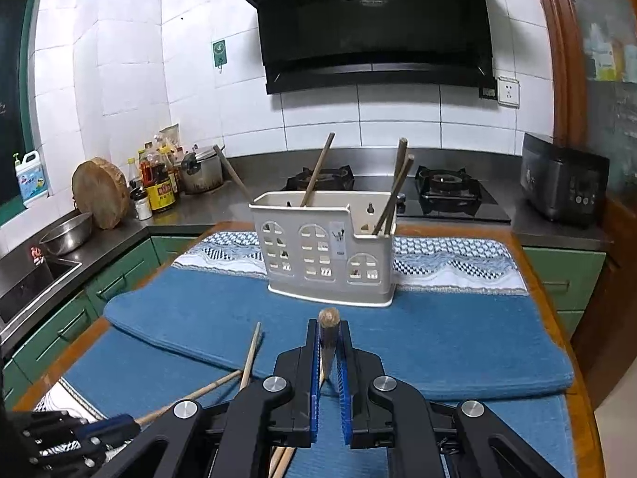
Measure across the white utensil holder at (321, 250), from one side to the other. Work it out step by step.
Actual span ≈ 15.7 cm
Edges: (321, 302), (322, 191)
Span in pixels = sqrt((322 - 321)^2 + (302 - 191)^2) = 111 px
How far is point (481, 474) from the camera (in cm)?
4.2
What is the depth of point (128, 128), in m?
0.985
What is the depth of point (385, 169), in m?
1.102
